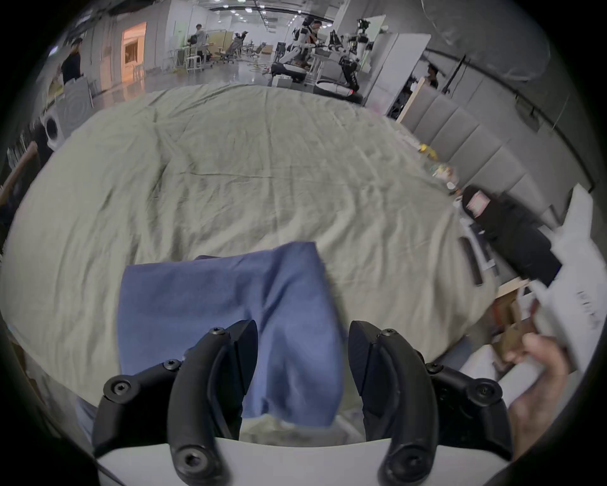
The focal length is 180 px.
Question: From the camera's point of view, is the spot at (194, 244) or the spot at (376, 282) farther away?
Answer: the spot at (376, 282)

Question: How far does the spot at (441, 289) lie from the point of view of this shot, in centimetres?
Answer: about 29.7 centimeters

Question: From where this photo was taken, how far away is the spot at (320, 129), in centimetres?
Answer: about 47.5 centimeters

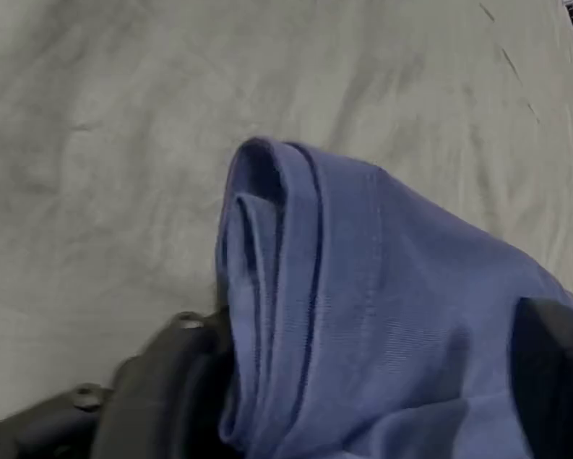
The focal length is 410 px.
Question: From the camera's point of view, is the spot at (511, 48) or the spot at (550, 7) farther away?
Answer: the spot at (550, 7)

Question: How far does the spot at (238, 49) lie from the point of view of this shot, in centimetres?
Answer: about 11.0 centimeters

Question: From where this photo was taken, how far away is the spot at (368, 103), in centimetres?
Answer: about 15.3 centimeters

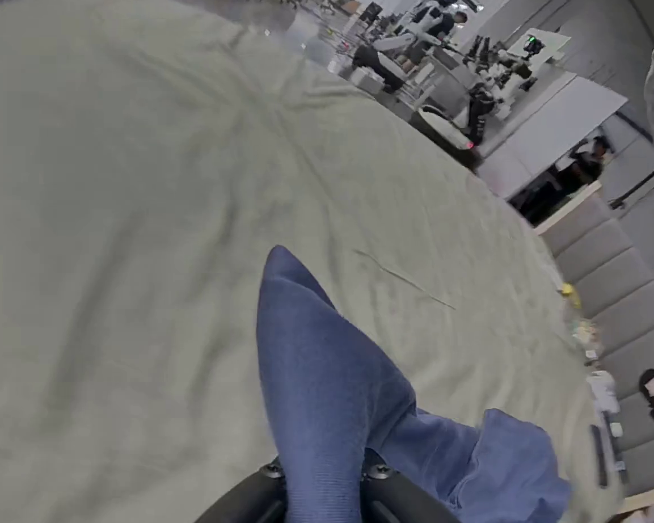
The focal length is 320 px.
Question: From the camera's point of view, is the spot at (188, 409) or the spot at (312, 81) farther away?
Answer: the spot at (312, 81)

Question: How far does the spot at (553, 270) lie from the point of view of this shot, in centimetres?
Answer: about 104.7 centimeters

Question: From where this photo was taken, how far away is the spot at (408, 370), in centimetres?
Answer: about 32.1 centimeters

